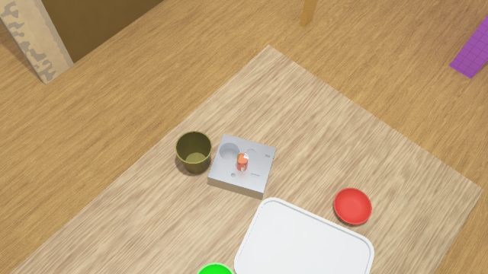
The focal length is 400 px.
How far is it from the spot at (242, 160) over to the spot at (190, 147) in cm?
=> 16.2cm
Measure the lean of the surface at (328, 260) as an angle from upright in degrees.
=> 90 degrees
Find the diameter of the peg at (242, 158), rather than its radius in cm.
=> 2.8cm
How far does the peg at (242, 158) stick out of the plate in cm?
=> 4.7cm
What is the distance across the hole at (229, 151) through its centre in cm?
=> 5.1cm
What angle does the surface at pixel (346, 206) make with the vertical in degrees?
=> 90 degrees
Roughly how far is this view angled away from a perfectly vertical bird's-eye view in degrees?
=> 29 degrees
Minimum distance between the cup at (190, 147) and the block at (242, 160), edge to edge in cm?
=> 1.0cm
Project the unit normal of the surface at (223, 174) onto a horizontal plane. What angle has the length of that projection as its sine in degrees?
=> 0 degrees
